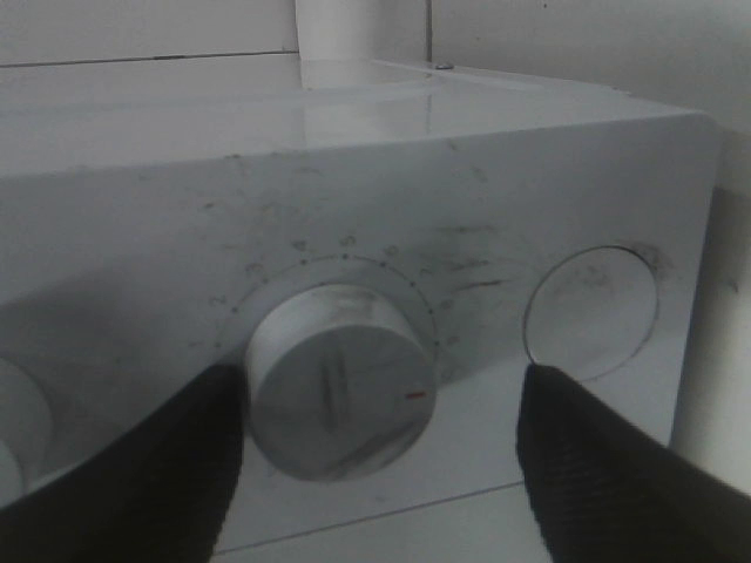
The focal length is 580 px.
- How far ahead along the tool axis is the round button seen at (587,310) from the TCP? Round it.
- 2cm.
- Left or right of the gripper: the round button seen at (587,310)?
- Right.
